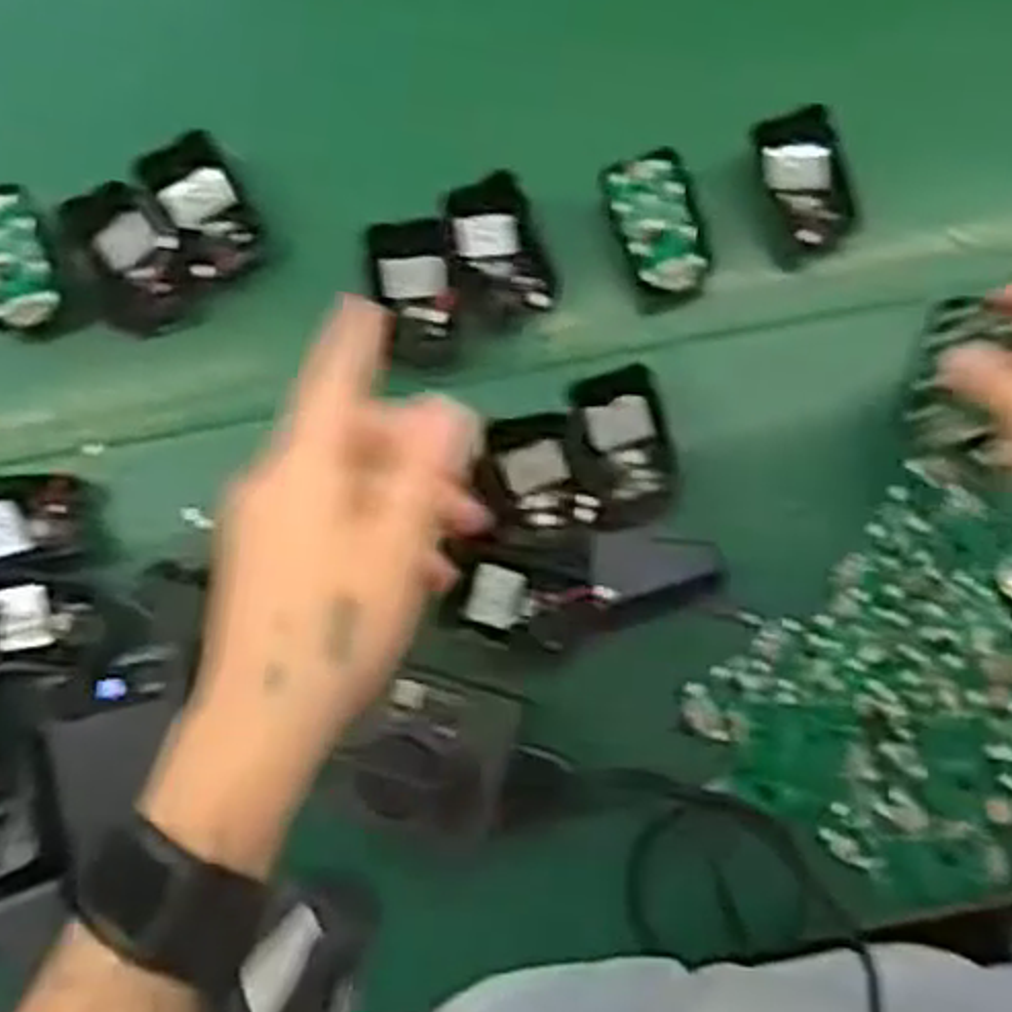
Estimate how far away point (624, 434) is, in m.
0.648
